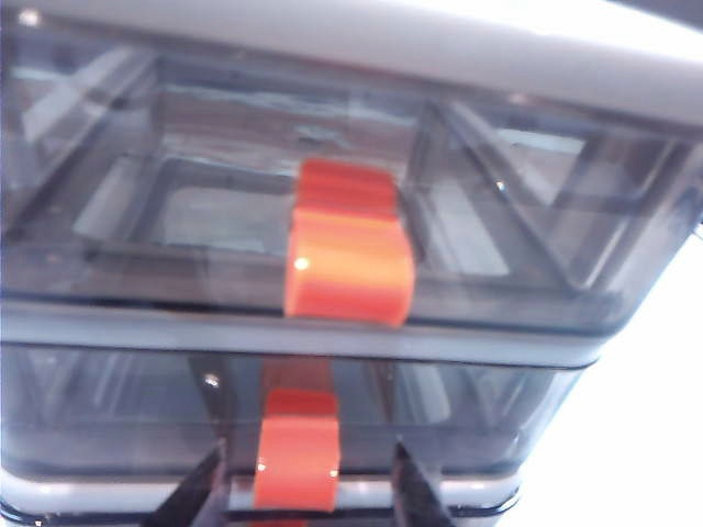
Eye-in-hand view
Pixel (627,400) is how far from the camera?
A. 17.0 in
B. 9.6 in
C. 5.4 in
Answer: B.
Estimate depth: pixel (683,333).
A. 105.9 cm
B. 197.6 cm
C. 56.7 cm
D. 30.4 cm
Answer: D.
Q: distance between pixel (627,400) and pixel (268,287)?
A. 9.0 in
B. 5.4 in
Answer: A.
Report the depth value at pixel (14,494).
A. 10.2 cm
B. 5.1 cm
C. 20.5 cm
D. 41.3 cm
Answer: A.
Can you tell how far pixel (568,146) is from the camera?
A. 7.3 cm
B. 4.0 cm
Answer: A.
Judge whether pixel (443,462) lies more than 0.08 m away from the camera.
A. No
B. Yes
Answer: B.
